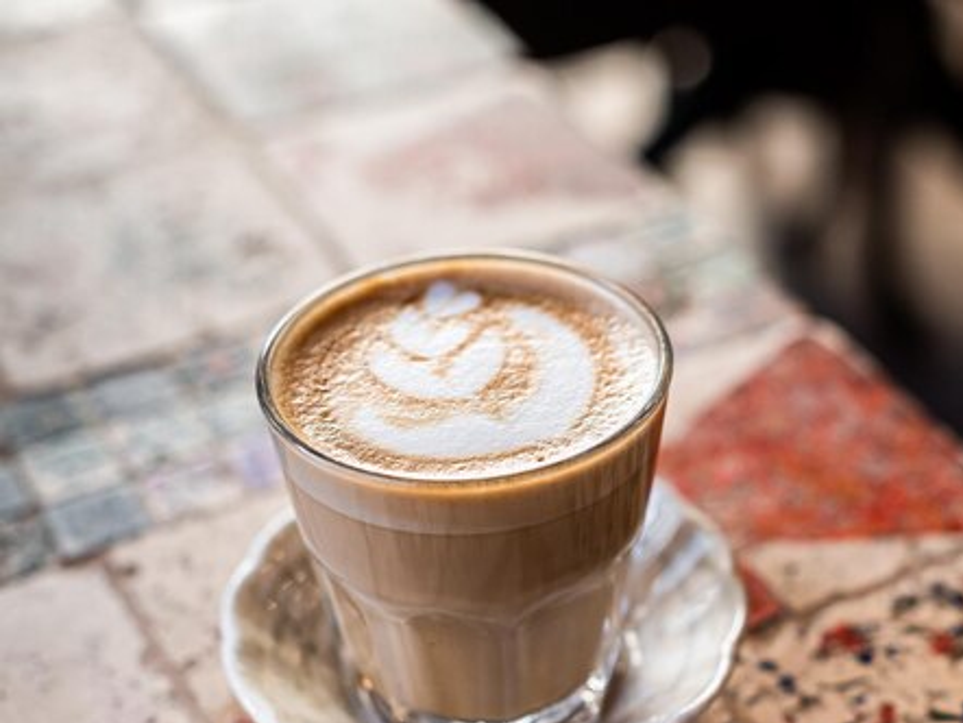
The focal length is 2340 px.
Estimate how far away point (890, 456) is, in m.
0.634
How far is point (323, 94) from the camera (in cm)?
80.3
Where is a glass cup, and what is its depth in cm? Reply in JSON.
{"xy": [480, 545], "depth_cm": 49.4}
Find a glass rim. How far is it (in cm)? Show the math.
Location: (443, 258)
Opposite edges: (256, 380), (669, 345)
Apparent size = sqrt((669 - 256)^2 + (380 - 345)^2) = 414 px
True size ≈ 9.1 cm
Distance = focal length * true size / apparent size = 2340 * 9.1 / 414 = 51.4 cm
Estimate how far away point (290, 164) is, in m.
0.761
